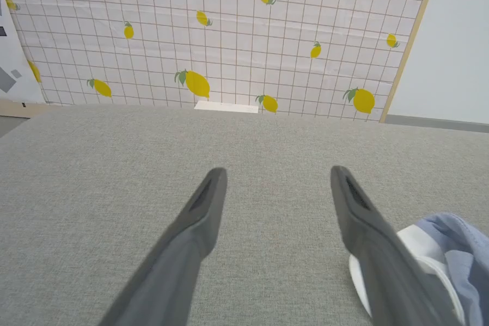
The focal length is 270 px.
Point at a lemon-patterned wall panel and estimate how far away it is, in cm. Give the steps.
Location: (221, 40)
Edges: (22, 45), (407, 45)
Size in pixels = 407 - 22 = 385 px
Physical size: about 125.5 cm
Depth = focal length * physical size / size in pixels = 270 * 125.5 / 385 = 88.0 cm
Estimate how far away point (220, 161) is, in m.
0.317
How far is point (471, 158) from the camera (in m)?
0.381
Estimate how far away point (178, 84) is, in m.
0.919
